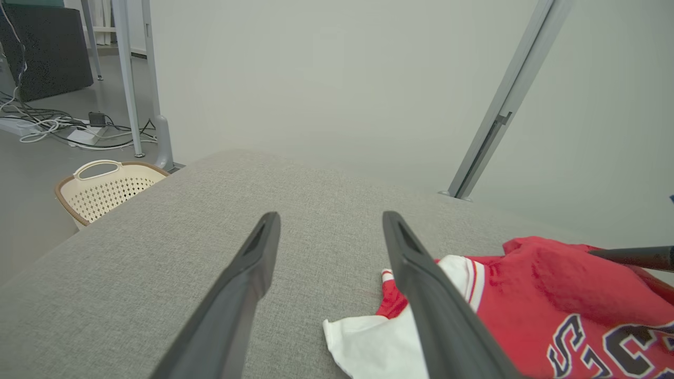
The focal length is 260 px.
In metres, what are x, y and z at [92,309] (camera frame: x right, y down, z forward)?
(-0.182, 0.080, 0.182)

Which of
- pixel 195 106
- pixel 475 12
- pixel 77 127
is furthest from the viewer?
pixel 77 127

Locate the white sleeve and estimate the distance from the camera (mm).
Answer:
(369, 342), 175 mm

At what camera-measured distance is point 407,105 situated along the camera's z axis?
2.270ft

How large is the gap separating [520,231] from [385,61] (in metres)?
0.506

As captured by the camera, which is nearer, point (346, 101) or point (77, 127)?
point (346, 101)

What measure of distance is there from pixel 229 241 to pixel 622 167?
967 millimetres

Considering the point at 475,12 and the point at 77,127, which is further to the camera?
the point at 77,127

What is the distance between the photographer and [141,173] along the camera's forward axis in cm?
77.2

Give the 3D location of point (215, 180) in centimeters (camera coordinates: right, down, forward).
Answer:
(-17.2, -3.0, 36.2)

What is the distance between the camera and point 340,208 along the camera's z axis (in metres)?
0.346

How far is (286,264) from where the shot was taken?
0.246 m

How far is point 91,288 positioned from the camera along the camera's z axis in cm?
19.7

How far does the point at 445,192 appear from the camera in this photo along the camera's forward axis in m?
0.796

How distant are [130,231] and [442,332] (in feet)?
1.005

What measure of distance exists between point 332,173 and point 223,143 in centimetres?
55.9

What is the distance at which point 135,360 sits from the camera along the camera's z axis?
161 mm

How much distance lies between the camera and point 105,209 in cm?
72.2
